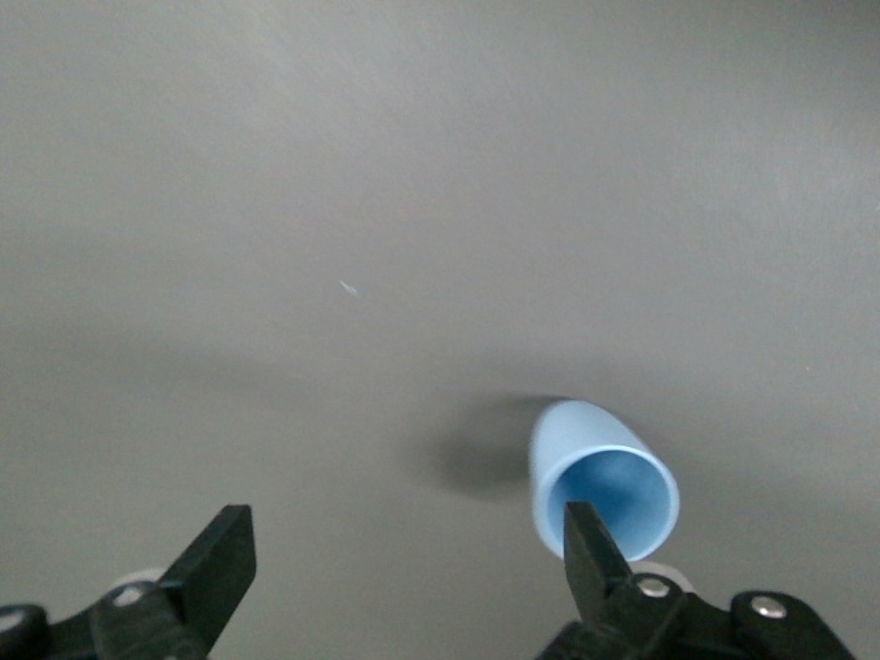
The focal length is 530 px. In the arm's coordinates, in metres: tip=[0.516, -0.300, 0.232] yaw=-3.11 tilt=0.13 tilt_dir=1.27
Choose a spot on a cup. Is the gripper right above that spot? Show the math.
Cup: at (579, 443)
Spot straight below the gripper: (443, 354)
Gap right in the image ≈ 0.083 m
Gap up in the image ≈ -0.034 m
Image right, in the arm's axes = (cos(yaw), sin(yaw)) = (cos(-3.11), sin(-3.11)) = (-1.000, -0.032)
Image up, in the arm's axes = (-sin(yaw), cos(yaw)) = (0.032, -1.000)
Move = gap right × image right + gap up × image up = 0.083 × (-1.000, -0.032) + (-0.034) × (0.032, -1.000) = (-0.084, 0.031) m
Goal = tip + move = (0.516, -0.300) + (-0.084, 0.031) = (0.432, -0.269) m
Length of the move = √((-0.084)² + 0.031²) = 0.090 m
Lined up (within 0.02 m)? 0.090 ≥ 0.02, so no
